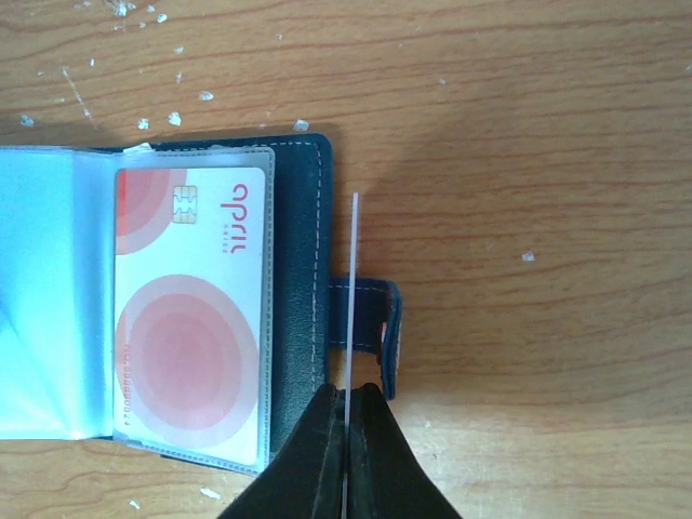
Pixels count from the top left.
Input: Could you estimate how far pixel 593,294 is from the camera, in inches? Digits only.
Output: 4.3
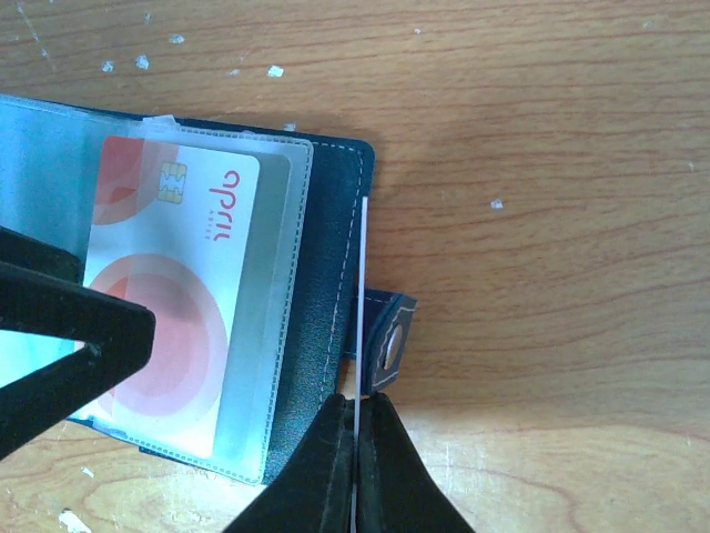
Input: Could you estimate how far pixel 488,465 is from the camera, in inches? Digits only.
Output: 4.8
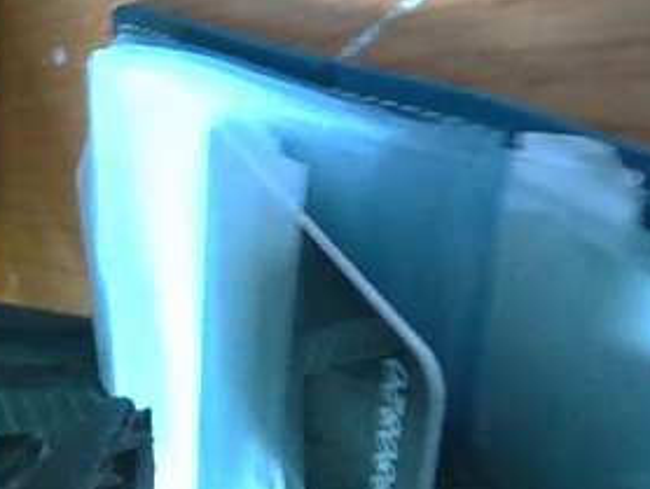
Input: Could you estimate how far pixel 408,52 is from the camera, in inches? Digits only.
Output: 3.9
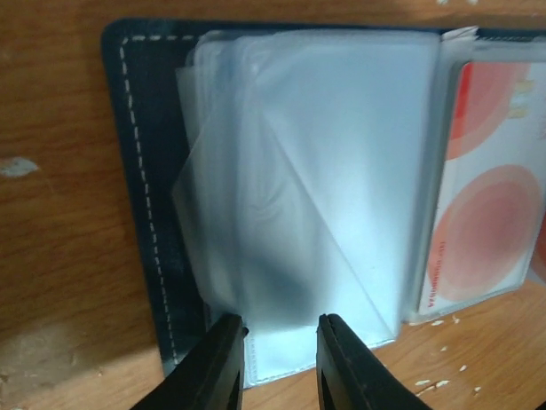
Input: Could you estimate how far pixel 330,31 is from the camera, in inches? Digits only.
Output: 3.2
